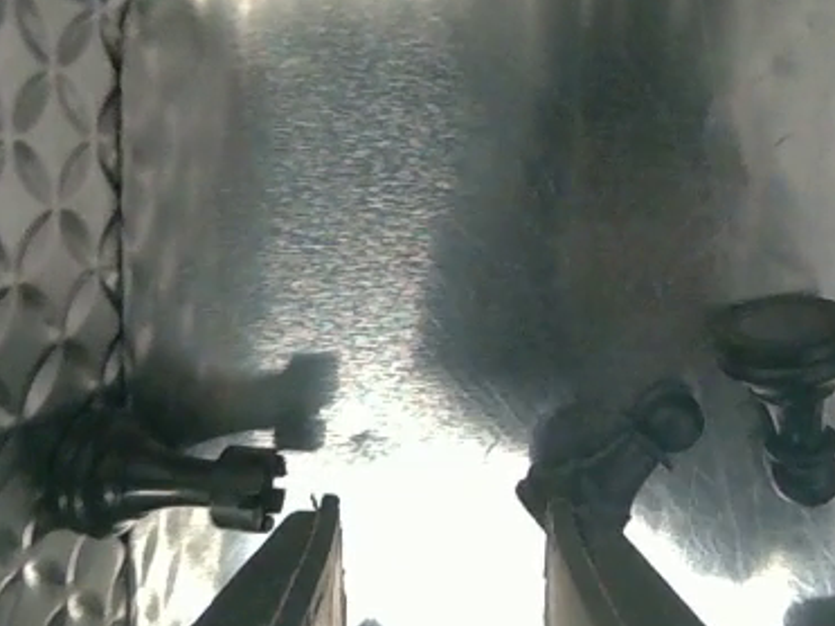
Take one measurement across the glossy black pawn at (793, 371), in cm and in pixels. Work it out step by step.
True size ≈ 2.5 cm
Opposite edges: (778, 295), (820, 502)
Apparent size = √((820 - 778)² + (502 - 295)²) = 211 px
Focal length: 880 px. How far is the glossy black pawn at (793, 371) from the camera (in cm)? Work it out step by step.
Depth = focal length · true size / apparent size = 880 · 2.5 / 211 = 10.4 cm
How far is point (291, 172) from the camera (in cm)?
12.3
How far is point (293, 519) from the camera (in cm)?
8.6
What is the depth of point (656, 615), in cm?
6.6
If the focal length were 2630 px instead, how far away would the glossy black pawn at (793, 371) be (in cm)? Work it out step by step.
Depth = focal length · true size / apparent size = 2630 · 2.5 / 211 = 31.2 cm
